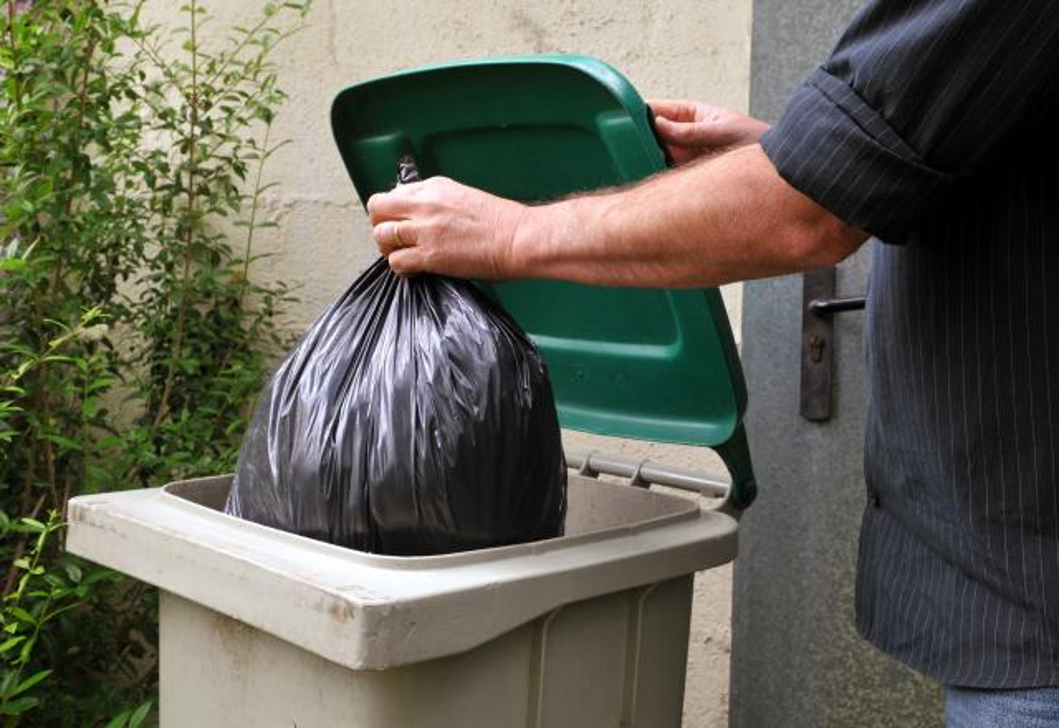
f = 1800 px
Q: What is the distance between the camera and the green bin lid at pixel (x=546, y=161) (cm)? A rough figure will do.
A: 166
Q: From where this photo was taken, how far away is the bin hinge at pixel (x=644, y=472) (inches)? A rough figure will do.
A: 70
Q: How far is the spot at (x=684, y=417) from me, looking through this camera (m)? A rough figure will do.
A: 1.72
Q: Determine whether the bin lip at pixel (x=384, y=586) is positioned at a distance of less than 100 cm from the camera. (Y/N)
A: N.
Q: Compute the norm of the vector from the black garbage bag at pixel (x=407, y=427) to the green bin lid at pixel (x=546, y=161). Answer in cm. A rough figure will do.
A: 36
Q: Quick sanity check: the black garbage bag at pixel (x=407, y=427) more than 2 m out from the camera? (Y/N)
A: N.
